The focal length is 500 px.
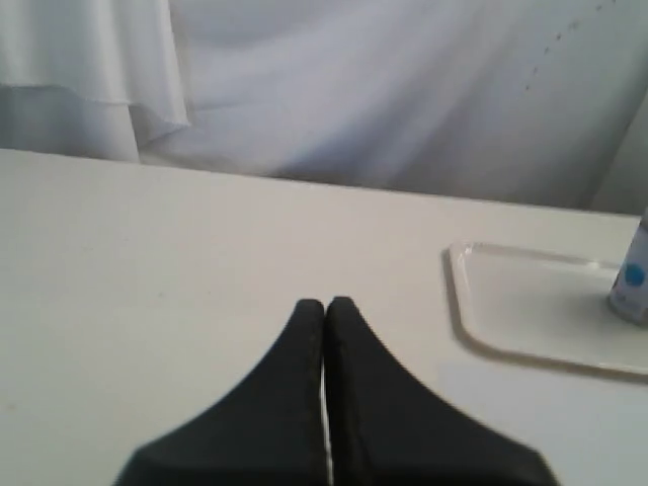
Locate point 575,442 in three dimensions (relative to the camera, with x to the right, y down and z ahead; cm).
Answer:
(17.7, 15.5, 35.1)

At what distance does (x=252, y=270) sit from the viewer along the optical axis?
0.510m

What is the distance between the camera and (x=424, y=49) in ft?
2.615

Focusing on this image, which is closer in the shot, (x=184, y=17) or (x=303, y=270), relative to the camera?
(x=303, y=270)

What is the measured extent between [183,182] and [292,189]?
0.149 m

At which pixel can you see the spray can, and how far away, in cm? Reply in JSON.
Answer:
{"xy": [633, 285], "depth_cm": 47.0}

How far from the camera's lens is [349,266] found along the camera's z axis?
530 millimetres

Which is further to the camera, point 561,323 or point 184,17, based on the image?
point 184,17

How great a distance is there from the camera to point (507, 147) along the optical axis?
0.886 meters

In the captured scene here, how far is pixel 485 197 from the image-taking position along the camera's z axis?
93.4 cm

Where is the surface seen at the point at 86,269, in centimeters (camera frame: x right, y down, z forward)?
(-23.0, 4.8, 49.0)

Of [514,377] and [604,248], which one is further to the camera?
[604,248]

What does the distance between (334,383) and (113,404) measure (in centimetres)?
31.0

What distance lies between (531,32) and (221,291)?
649 mm

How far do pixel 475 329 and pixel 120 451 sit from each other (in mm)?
299

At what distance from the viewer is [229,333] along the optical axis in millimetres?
423

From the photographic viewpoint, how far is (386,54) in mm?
809

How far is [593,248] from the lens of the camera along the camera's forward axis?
0.612 m
